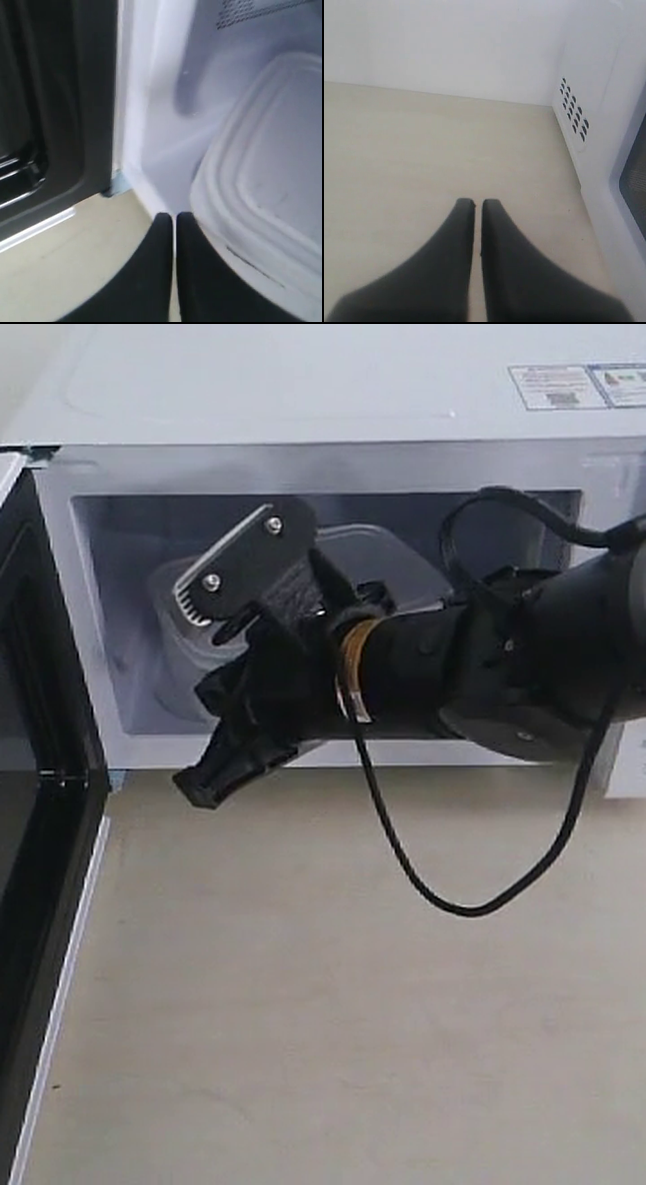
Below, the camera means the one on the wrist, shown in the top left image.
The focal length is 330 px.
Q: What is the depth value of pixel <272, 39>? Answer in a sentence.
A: Pixel <272, 39> lies at roughly 24.4cm from the camera.
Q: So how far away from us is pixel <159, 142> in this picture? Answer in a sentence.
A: From where the picture was taken, pixel <159, 142> is about 20.7cm away.
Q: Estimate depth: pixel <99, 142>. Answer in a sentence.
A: The camera's distance to pixel <99, 142> comes out to 19.2cm.
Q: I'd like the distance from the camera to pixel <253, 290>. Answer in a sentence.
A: The scene depth at pixel <253, 290> is 7.0cm.
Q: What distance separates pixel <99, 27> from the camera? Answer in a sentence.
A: The camera's distance to pixel <99, 27> comes out to 13.8cm.
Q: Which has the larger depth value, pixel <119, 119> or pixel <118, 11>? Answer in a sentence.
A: Comparing pixel <118, 11> and pixel <119, 119>, the more distant object is pixel <119, 119>.
